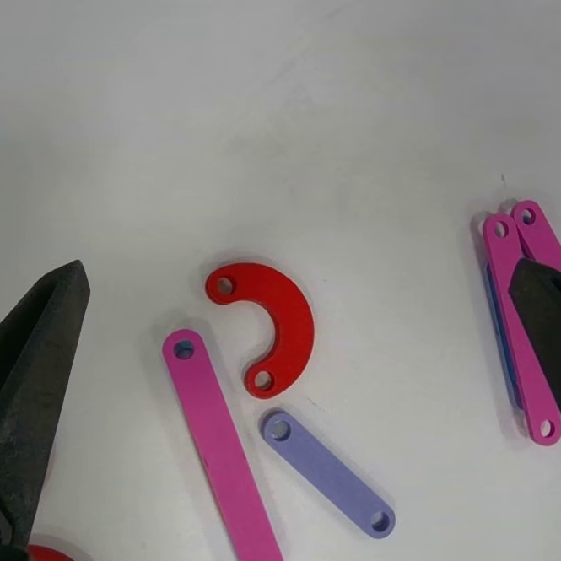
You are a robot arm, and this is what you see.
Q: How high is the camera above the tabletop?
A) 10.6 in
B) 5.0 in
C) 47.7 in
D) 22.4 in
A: A
